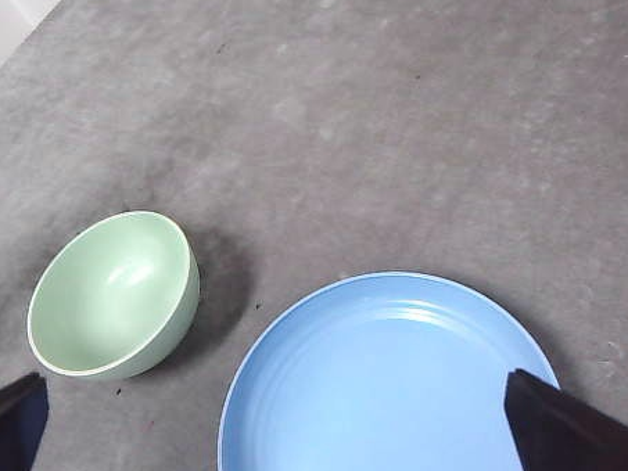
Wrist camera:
Question: Straight-line distance, the point at (546, 445) to the table near (445, 78)?
Answer: roughly 0.47 m

Question: Distance of the table near (445, 78) from the lens?
Answer: roughly 0.54 m

Question: what's the real distance the point at (399, 63) to the point at (343, 301)
Answer: roughly 0.25 m

